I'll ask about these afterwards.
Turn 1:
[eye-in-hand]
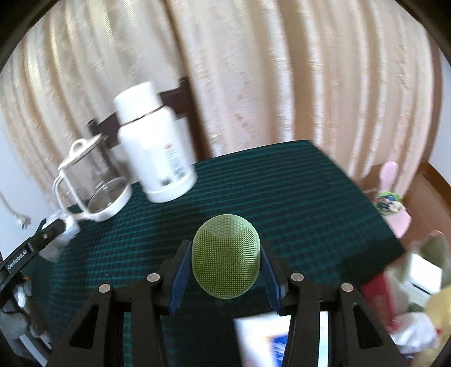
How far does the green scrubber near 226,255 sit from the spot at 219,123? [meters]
0.466 metres
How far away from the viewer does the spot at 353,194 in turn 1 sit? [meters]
0.271 metres
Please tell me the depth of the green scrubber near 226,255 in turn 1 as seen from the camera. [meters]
0.109 metres
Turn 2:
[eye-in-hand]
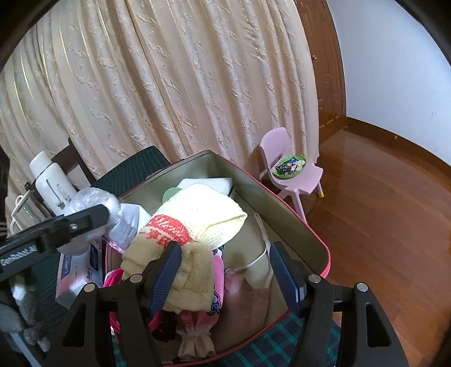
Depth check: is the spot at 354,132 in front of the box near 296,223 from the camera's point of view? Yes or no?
no
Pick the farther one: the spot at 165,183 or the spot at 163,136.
the spot at 163,136
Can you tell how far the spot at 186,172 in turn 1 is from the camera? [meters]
0.362 metres
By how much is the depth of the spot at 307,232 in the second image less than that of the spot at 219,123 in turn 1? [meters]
0.372 metres
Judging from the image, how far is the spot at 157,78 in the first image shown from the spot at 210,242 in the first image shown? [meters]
0.555 metres
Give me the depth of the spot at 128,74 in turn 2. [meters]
0.493 metres
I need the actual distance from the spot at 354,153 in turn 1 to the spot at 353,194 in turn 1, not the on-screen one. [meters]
0.462 metres
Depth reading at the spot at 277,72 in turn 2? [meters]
0.799 metres
